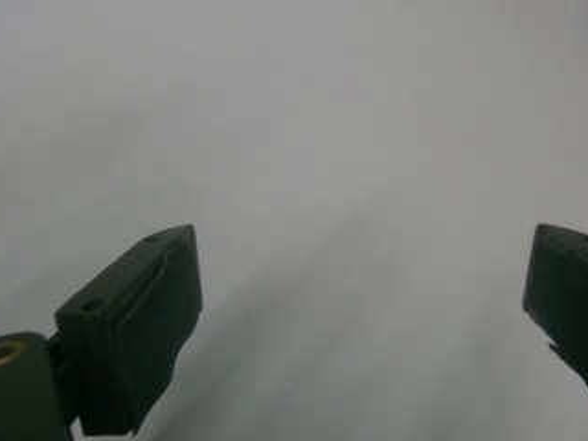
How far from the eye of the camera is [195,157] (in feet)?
0.51

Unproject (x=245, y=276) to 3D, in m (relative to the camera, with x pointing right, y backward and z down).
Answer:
(-0.016, -0.137, 0.019)

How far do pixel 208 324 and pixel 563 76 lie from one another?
24.3 centimetres

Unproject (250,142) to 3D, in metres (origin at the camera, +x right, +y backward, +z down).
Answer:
(-0.017, -0.164, -0.032)

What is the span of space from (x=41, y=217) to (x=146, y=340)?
8.7 centimetres

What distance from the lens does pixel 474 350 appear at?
0.14m

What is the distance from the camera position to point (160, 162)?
0.15m

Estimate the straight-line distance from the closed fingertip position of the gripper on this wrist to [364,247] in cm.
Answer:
3.9

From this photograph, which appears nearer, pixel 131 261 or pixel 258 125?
pixel 131 261

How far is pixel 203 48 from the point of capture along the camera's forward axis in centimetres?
18.3

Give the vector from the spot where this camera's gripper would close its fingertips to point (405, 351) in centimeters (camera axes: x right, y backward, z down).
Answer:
(2.0, -2.2, 3.8)

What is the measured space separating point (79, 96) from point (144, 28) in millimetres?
47

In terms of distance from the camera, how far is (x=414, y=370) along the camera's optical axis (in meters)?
0.13

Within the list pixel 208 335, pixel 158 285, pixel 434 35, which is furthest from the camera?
pixel 434 35

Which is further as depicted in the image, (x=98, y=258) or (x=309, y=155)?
(x=309, y=155)

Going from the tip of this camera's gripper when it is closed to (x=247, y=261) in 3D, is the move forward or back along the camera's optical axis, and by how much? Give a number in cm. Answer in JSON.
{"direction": "forward", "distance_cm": 2.8}

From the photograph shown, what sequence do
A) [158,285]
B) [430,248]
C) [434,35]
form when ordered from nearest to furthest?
[158,285]
[430,248]
[434,35]

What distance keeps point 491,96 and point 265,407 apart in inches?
7.37

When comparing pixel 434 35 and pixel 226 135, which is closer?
pixel 226 135

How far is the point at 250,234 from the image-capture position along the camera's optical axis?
0.14 m

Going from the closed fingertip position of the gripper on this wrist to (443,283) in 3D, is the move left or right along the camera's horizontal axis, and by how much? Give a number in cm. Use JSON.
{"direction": "right", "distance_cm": 3.9}

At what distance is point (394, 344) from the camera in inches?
5.27

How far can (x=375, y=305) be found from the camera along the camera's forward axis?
5.48 inches

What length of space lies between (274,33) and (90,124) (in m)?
0.10

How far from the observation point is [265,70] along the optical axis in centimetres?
18.4

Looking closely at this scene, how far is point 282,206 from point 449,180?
3.03 inches

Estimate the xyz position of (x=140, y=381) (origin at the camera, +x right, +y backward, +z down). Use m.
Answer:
(-0.027, -0.071, 0.028)
